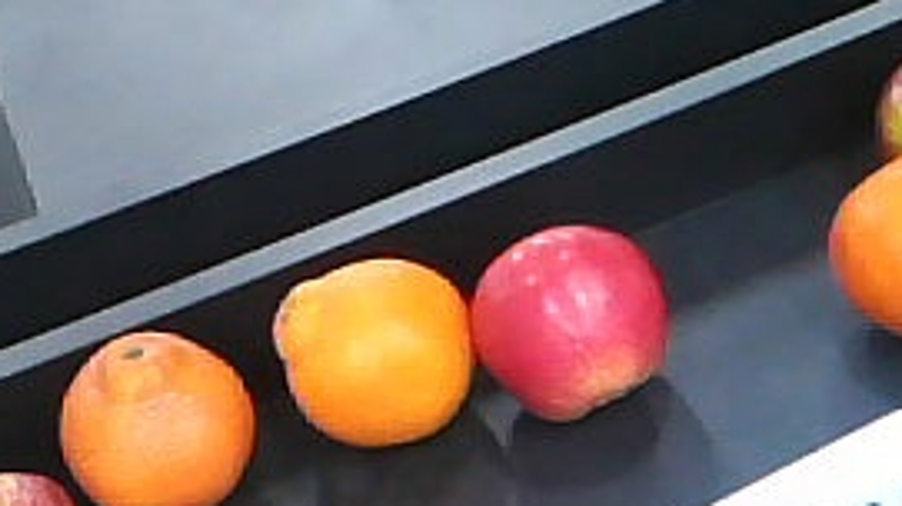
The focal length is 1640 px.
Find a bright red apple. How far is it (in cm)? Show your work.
Pixel: (570, 307)
Endpoints: (481, 362), (657, 274)
Size in the image = sqrt((657 - 481)^2 + (362 - 274)^2) = 197 px
Actual size ≈ 9.3 cm
Distance = focal length * actual size / size in the image = 1640 * 9.3 / 197 = 77.4 cm
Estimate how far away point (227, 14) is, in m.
1.168
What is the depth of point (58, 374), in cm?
82.0
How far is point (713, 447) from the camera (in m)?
0.785
